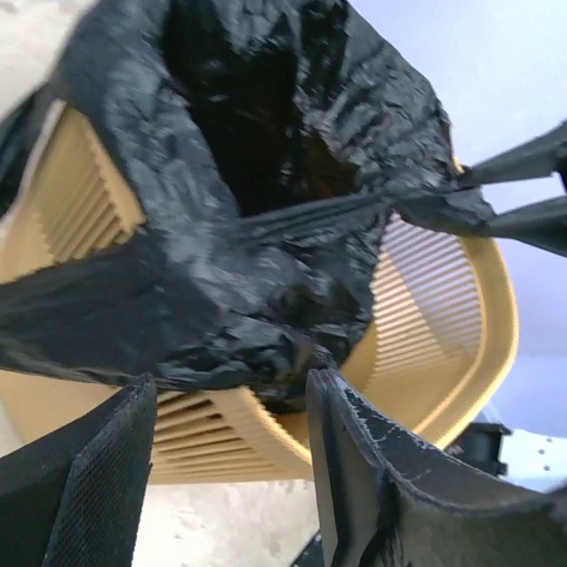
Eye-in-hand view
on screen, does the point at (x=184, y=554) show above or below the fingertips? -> below
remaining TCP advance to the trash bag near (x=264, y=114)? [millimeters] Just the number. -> 206
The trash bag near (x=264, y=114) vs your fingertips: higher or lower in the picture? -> higher
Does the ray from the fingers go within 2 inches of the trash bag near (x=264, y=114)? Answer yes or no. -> yes
